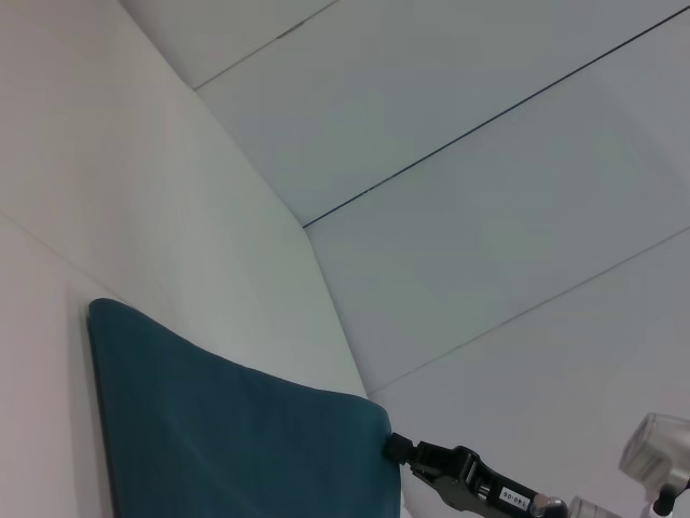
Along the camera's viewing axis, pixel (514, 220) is 1143 mm out.
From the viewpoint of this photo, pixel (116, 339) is 428 mm away.
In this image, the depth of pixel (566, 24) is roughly 1129 mm.
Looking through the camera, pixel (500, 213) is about 1160 mm away.
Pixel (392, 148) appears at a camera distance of 1225 mm.
